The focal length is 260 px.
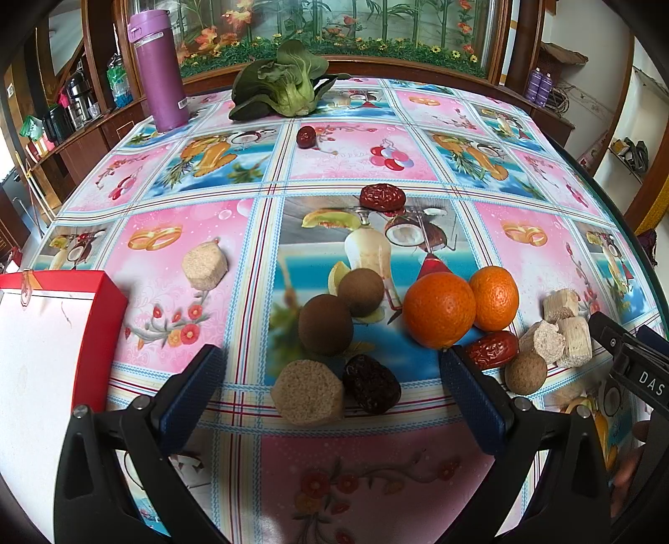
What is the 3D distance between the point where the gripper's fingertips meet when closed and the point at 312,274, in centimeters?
3.8

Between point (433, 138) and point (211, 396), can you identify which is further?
point (433, 138)

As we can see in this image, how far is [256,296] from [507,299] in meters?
0.13

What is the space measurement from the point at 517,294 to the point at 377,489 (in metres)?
0.11

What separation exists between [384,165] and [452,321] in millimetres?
157

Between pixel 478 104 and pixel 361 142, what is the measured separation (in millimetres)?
325

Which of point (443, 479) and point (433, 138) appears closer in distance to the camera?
point (443, 479)

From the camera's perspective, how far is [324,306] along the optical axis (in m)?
0.10

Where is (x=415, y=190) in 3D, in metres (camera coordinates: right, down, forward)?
(0.065, -0.065, 0.183)

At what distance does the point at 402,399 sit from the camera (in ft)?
0.33

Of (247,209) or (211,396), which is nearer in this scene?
(211,396)

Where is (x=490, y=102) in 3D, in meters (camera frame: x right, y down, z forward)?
(0.317, -0.346, 0.352)

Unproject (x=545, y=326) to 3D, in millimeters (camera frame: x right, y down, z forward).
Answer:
(115, 27, 100)

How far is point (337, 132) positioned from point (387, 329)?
0.716 ft

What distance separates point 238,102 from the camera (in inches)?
9.61

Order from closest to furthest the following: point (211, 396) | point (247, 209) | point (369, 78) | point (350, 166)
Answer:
1. point (211, 396)
2. point (247, 209)
3. point (350, 166)
4. point (369, 78)

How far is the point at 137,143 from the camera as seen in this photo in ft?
0.90

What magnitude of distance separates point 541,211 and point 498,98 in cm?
127.2

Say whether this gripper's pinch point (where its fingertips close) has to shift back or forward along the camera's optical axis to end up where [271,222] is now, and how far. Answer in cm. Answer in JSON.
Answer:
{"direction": "forward", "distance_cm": 3.1}

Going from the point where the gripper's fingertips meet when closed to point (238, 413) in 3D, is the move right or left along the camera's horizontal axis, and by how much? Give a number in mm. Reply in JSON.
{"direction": "left", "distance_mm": 40}

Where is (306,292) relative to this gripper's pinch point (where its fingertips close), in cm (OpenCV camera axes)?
(-1.3, -2.6, 0.2)

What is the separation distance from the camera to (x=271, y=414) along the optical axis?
97mm

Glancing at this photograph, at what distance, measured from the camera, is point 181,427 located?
6.4 centimetres

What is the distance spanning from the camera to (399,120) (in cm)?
27.8

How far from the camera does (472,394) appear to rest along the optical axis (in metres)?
0.08

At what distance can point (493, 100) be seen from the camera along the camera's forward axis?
35.8 centimetres

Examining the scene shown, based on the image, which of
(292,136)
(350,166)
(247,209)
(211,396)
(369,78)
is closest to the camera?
(211,396)
